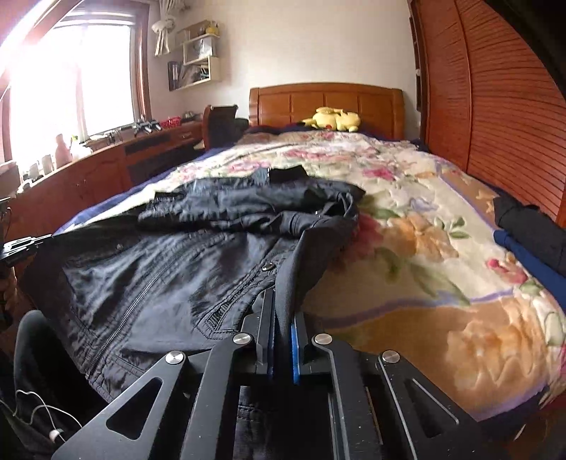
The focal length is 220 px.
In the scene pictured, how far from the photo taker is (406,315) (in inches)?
7.86

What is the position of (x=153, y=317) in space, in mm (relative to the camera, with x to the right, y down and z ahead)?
(-141, 84, 202)

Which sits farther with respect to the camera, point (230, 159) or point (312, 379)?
point (230, 159)

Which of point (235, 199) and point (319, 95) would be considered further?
point (319, 95)

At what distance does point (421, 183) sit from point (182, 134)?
6.037ft

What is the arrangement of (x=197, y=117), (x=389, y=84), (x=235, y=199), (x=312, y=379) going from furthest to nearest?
(x=197, y=117) > (x=389, y=84) > (x=235, y=199) > (x=312, y=379)

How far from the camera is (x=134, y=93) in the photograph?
4.474ft

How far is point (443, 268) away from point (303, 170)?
46.0 centimetres

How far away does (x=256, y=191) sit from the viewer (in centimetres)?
42.1

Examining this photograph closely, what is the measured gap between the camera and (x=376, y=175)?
66.4cm

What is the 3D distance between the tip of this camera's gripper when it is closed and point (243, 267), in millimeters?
152

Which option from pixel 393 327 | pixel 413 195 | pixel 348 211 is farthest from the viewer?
pixel 413 195

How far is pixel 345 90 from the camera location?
1526 millimetres

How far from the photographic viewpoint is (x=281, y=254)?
29.4 centimetres

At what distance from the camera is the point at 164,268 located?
27.5cm

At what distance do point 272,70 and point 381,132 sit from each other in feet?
3.841

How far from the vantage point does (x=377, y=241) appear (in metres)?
0.330

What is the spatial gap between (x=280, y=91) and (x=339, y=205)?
1.860m

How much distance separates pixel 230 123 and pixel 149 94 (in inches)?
38.67

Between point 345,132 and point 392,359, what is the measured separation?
5.659 feet

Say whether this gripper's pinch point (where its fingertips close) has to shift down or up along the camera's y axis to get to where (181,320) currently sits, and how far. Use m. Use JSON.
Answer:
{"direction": "down", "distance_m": 0.046}

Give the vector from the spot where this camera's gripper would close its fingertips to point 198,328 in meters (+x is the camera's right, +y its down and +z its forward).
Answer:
(-0.080, 0.048, 0.060)

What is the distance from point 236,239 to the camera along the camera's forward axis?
340 mm

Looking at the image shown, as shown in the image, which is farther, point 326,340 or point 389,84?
point 389,84

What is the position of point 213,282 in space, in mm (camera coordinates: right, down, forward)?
(-81, 49, 249)

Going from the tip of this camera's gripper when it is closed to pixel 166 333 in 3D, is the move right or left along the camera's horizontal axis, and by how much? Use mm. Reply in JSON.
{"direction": "left", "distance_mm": 116}

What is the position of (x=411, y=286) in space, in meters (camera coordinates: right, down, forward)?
(0.163, 0.058, 0.238)
